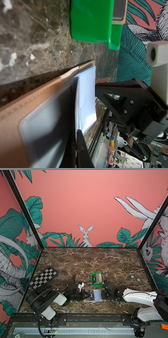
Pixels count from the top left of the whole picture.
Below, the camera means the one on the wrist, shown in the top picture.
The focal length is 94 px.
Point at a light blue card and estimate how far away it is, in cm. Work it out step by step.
Location: (85, 96)
Opposite edges: (85, 69), (86, 132)
Size in pixels = √((86 - 85)² + (132 - 69)²) = 63 px
Physical size ≈ 9.3 cm
Distance = focal length × physical size / size in pixels = 94 × 9.3 / 63 = 13.9 cm
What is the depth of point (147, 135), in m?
0.141
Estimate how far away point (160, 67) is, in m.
0.142
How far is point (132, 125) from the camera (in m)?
0.154
